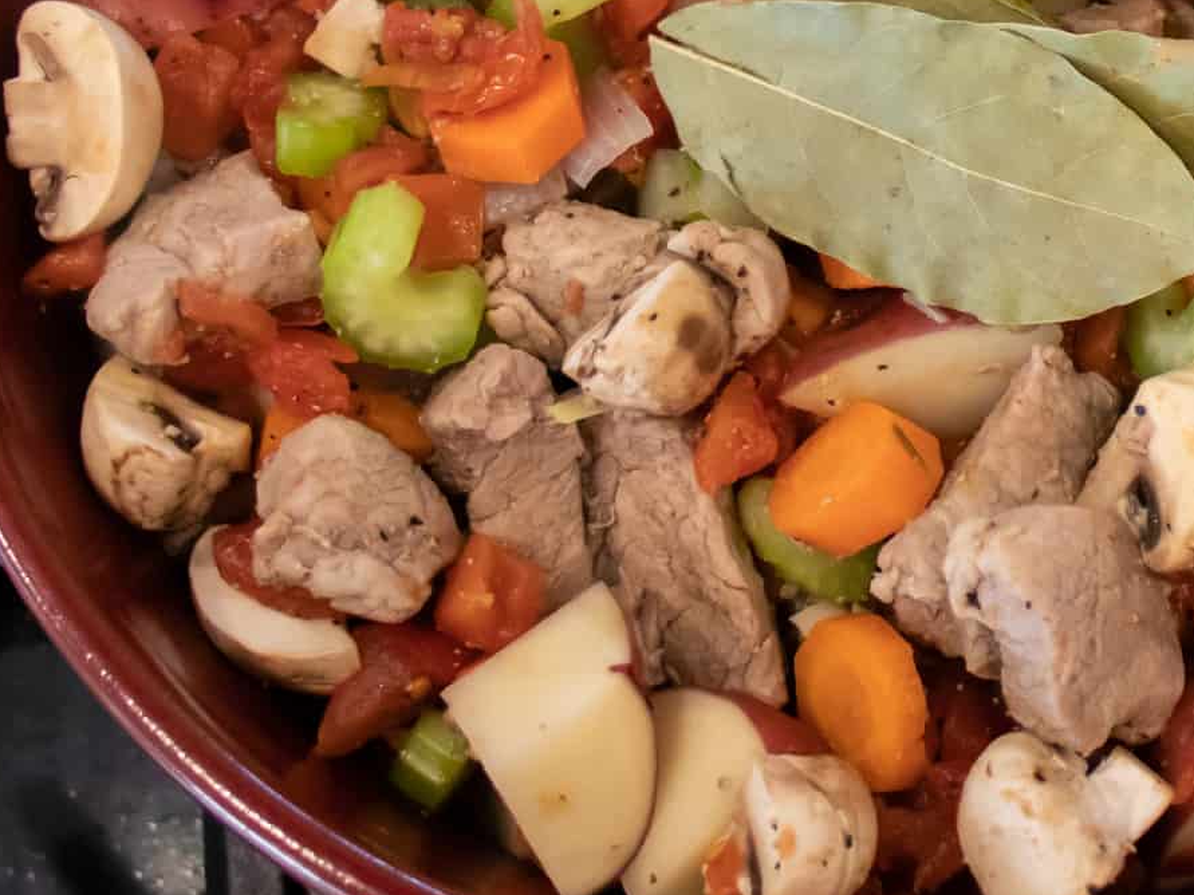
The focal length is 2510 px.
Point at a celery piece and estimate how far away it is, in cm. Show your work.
Position in the image: (395, 287)
Edge pixels: (346, 209), (448, 366)
Apparent span = √((448 − 346)² + (366 − 209)²) = 187 px
Real span ≈ 2.8 cm
Distance from the camera = focal length × real span / apparent span = 2510 × 2.8 / 187 = 37.6 cm
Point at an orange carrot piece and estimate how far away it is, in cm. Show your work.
Position in the image: (866, 698)
Edge pixels: (828, 616), (903, 787)
Apparent span = √((903 − 828)² + (787 − 616)²) = 187 px
Real span ≈ 2.7 cm
Distance from the camera = focal length × real span / apparent span = 2510 × 2.7 / 187 = 36.2 cm
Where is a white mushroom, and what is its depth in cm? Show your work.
Position in the image: (81, 117)
Edge pixels: (73, 6), (89, 233)
Apparent span = √((89 − 73)² + (233 − 6)²) = 228 px
Real span ≈ 3.5 cm
Distance from the camera = focal length × real span / apparent span = 2510 × 3.5 / 228 = 38.5 cm
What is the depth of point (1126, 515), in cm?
36.1
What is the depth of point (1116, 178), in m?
0.359
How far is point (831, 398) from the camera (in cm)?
37.4
